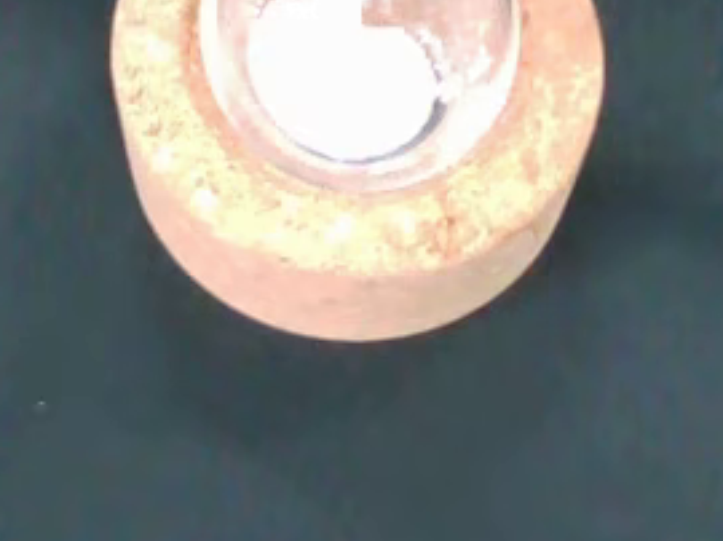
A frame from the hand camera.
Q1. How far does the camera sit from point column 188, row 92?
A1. About 0.258 metres.

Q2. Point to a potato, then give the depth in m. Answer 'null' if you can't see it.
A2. null

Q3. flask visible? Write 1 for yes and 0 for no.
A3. 1

